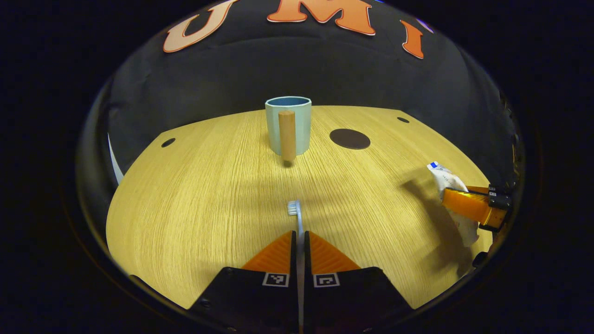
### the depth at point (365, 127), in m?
~0.377 m

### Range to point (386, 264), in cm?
~11.9 cm

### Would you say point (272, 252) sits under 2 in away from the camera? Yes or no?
No

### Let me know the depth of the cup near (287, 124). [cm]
~20.0 cm

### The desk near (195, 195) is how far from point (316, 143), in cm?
~26.3 cm

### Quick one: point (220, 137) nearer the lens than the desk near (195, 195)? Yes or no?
No

